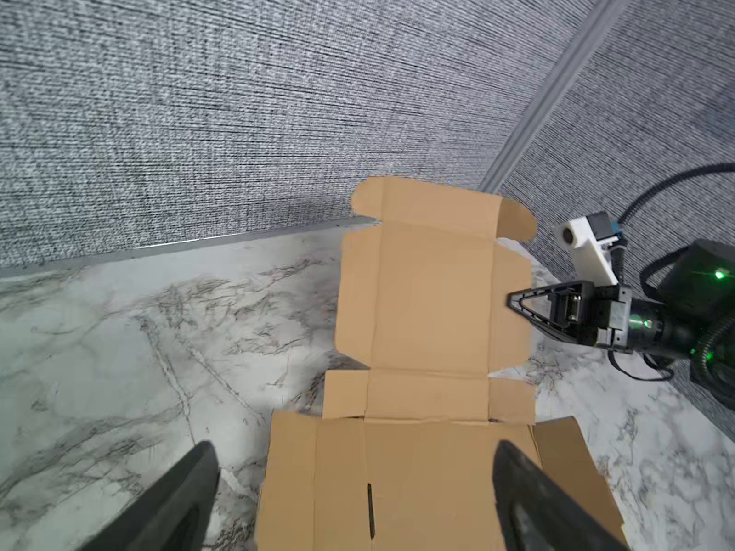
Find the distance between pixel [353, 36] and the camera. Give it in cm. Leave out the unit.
38.9
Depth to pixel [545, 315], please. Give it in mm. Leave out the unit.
371
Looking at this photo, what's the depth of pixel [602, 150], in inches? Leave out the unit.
26.4
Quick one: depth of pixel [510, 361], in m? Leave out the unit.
0.353
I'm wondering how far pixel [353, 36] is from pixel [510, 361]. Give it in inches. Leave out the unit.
16.1
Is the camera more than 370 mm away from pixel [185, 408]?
no
